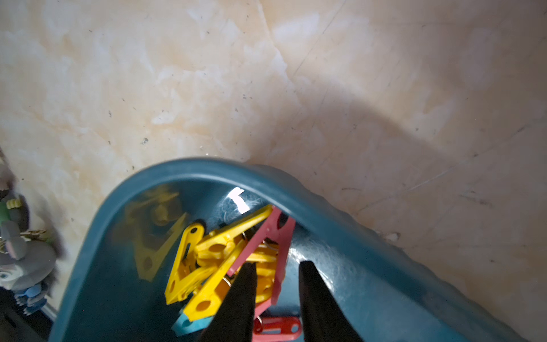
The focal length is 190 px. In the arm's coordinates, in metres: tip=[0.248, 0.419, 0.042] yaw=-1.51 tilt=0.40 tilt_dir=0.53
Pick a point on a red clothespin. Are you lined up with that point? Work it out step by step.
Red clothespin: at (275, 233)
Spot straight below the gripper: (278, 266)
Error right in the image ≈ -0.002 m
Error up in the image ≈ 0.018 m
Image right, in the arm's axes = (cos(yaw), sin(yaw)) = (cos(-1.51), sin(-1.51)) = (0.061, -0.998)
Image up, in the arm's axes = (-sin(yaw), cos(yaw)) = (0.998, 0.061)
Move = error right × image right + error up × image up = -0.002 × (0.061, -0.998) + 0.018 × (0.998, 0.061) = (0.018, 0.003) m
New position = tip + move = (0.248, 0.419) + (0.018, 0.003) = (0.266, 0.422) m
Distance to move = √(0.018² + 0.003²) = 0.018 m
Lined up (within 0.02 m)? 0.018 < 0.02, so yes
